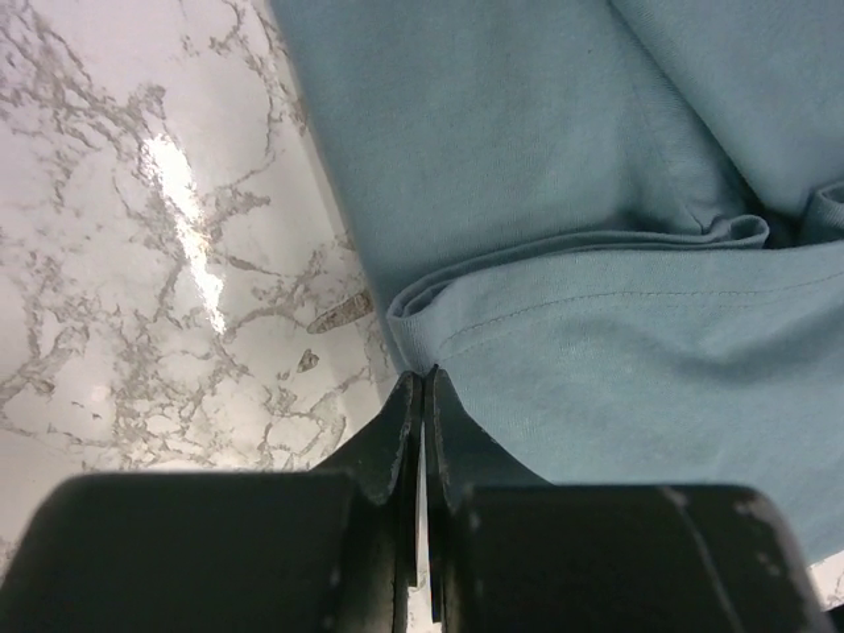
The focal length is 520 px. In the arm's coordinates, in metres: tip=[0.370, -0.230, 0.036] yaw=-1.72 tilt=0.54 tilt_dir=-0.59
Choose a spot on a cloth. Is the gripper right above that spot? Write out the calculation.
Cloth: at (590, 194)
Going straight down, the gripper lands at: (411, 358)
Gap right in the image ≈ 0.056 m
Gap up in the image ≈ 0.049 m
Image right, in the arm's axes = (cos(yaw), sin(yaw)) = (cos(-1.72), sin(-1.72)) = (-0.149, -0.989)
Image up, in the arm's axes = (-sin(yaw), cos(yaw)) = (0.989, -0.149)
Move = gap right * image right + gap up * image up = 0.056 * (-0.149, -0.989) + 0.049 * (0.989, -0.149) = (0.040, -0.063) m
New position = tip + move = (0.370, -0.230) + (0.040, -0.063) = (0.410, -0.293) m
Length of the move = sqrt(0.040^2 + (-0.063)^2) = 0.075 m
Lined up (within 0.02 m)? 0.075 >= 0.02, so no
